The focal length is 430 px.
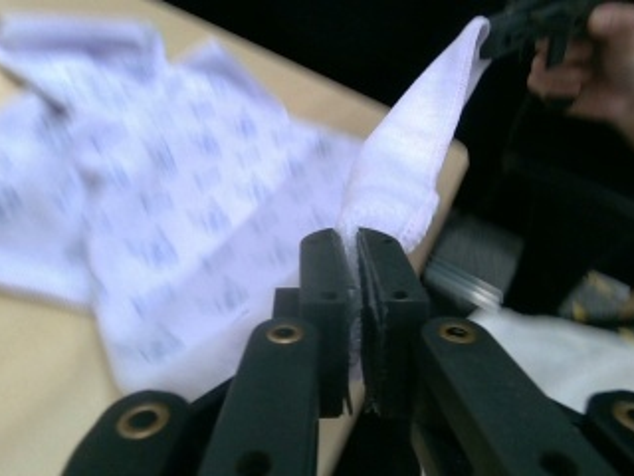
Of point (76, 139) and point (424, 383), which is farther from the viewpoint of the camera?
point (76, 139)

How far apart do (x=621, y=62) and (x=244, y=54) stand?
42.2 centimetres

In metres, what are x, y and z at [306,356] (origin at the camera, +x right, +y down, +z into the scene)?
(-0.002, 0.018, 0.065)

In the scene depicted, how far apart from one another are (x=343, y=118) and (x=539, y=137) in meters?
0.228

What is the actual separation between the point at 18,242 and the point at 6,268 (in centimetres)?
2.1

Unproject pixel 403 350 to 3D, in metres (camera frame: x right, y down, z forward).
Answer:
(0.015, 0.020, 0.078)

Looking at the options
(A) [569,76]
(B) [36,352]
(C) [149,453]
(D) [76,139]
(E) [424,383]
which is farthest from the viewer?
(A) [569,76]

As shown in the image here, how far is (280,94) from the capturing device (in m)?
0.514

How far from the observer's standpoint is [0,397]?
7.54 inches

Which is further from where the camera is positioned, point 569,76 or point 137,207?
point 569,76

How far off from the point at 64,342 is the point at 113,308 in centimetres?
3.0

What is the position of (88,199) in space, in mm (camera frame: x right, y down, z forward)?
(-161, -27, 297)

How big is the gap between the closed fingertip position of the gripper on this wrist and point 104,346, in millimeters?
169

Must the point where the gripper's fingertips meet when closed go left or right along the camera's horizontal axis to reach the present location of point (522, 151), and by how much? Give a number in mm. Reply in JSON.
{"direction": "right", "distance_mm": 217}

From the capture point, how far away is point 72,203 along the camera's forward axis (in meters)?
0.289

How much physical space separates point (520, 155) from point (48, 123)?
0.457 m

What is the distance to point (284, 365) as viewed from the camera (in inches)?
2.47

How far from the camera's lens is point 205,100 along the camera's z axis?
0.423 m

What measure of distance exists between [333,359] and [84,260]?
0.764 ft

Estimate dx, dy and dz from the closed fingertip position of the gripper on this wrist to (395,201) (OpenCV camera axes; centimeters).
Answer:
(1.5, -1.8, 0.5)

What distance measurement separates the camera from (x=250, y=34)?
67.8cm

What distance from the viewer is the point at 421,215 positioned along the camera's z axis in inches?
4.67

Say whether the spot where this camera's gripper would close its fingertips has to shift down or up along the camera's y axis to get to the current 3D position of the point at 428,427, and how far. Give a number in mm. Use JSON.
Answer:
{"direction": "down", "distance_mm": 23}

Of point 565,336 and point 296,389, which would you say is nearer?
point 296,389

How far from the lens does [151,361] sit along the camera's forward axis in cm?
22.4

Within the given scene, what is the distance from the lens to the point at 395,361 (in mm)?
78

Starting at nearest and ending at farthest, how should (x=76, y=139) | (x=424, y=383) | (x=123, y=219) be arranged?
(x=424, y=383) → (x=123, y=219) → (x=76, y=139)
